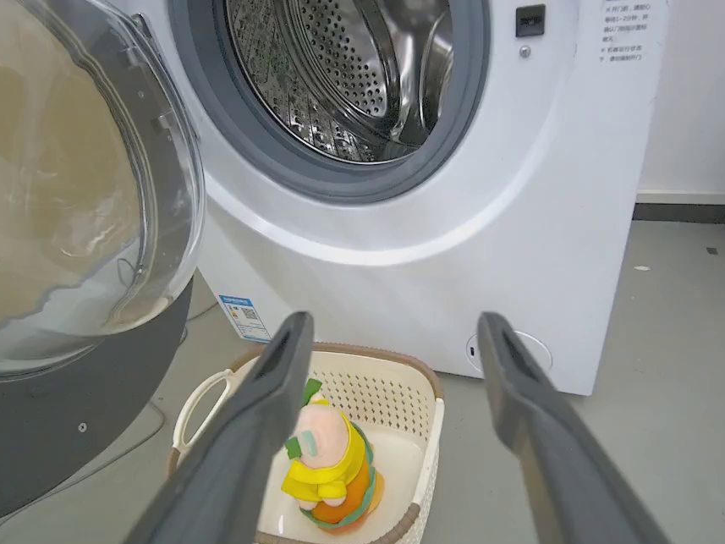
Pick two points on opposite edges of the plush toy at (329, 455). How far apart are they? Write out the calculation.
Physical size ≈ 10.6 cm
Endpoints: (287, 492), (360, 429)
Size in the image = sqrt((360 - 287)^2 + (492 - 429)^2) = 96 px
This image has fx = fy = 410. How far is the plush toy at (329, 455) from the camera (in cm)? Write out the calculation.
Distance from the camera = focal length * physical size / size in the image = 410 * 10.6 / 96 = 45.3 cm
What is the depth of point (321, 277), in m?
0.584
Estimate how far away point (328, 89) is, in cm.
79.7
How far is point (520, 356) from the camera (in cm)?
9.7
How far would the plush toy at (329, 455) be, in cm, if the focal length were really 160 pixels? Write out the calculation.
Distance from the camera = focal length * physical size / size in the image = 160 * 10.6 / 96 = 17.7 cm
